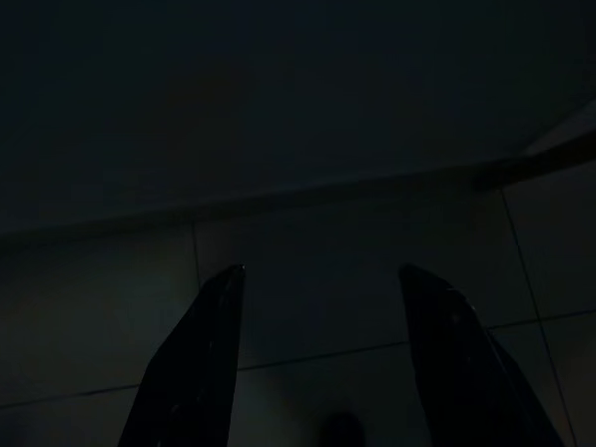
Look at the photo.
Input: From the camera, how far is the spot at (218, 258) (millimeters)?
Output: 708 millimeters, roughly.
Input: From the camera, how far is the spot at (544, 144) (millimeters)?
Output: 690 millimeters, roughly.
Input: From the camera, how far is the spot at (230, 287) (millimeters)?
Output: 94 millimeters, roughly.
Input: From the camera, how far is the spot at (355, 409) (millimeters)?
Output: 641 millimeters, roughly.
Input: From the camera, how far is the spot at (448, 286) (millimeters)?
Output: 89 millimeters, roughly.
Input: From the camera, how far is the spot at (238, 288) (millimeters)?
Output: 101 millimeters, roughly.
